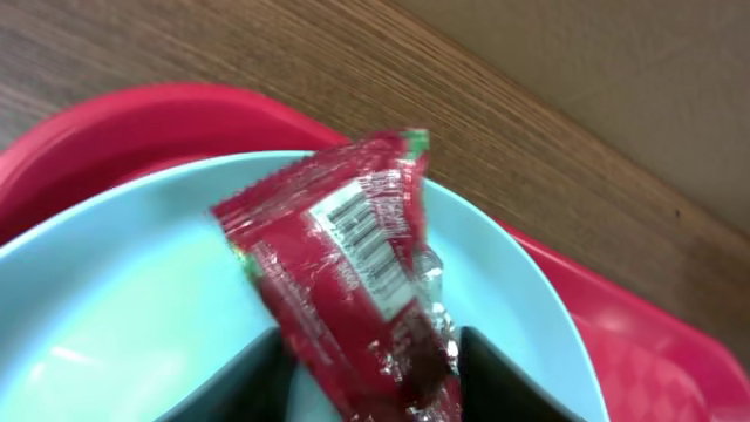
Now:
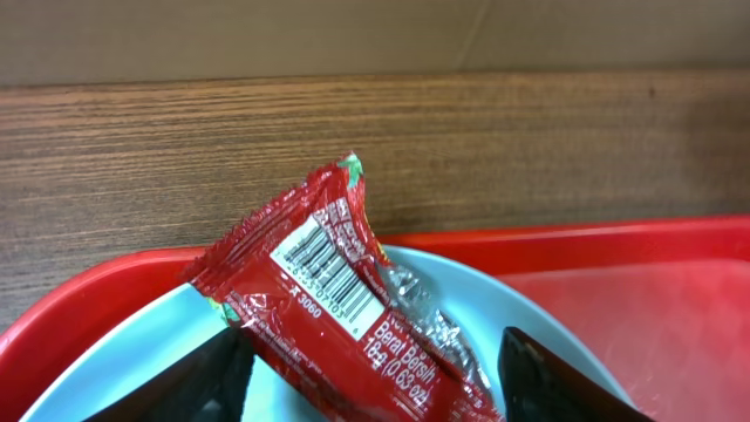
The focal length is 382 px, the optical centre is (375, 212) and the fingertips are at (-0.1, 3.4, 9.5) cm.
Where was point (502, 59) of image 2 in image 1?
[597, 121]
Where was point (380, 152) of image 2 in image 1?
[479, 139]
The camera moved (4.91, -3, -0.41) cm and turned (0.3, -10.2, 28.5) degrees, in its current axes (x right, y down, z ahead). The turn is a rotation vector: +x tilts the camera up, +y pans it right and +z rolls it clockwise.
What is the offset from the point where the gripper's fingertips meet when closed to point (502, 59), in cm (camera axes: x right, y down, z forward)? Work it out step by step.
Match in image 1: (597, 121)
Lens distortion: small
Without the rotation = (597, 121) rotated by (-0.3, 10.2, -28.5) degrees = (613, -11)
Shift in x = 613 − 502 = 111 px
Pixels from centre = 613 − 375 = 238 px
Depth = (focal length × move right − pixels from centre × move ahead) / shift = (382 × 4.91 − 238 × (-0.41)) / 111 = (1875.62 − (-97.58)) / 111 = 1973.2 / 111 = 17.8 cm
Right of the camera = (x − centre x) × depth / focal length = (502 − 375) × 17.8 / 382 = 5.9 cm
Down from the camera = (y − centre y) × depth / focal length = (59 − 212) × 17.8 / 382 = -7.1 cm
Offset = (right, down, depth) − fingertips = (5.9, -7.1, 17.8) − (-0.1, 3.4, 9.5) = (6.0, -10.5, 8.3) cm
Between the fingers? no
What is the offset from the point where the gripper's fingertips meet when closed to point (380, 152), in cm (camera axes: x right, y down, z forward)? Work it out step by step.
Match in image 1: (479, 139)
Lens distortion: small
Without the rotation = (479, 139) rotated by (-0.3, 10.2, -28.5) degrees = (502, 77)
Shift in x = 502 − 380 = 122 px
Pixels from centre = 502 − 375 = 127 px
Depth = (focal length × move right − pixels from centre × move ahead) / shift = (382 × 4.91 − 127 × (-0.41)) / 122 = (1875.62 − (-52.07)) / 122 = 1927.69 / 122 = 15.8 cm
Right of the camera = (x − centre x) × depth / focal length = (380 − 375) × 15.8 / 382 = 0.2 cm
Down from the camera = (y − centre y) × depth / focal length = (152 − 212) × 15.8 / 382 = -2.5 cm
Offset = (right, down, depth) − fingertips = (0.2, -2.5, 15.8) − (-0.1, 3.4, 9.5) = (0.3, -5.9, 6.3) cm
Between the fingers? no
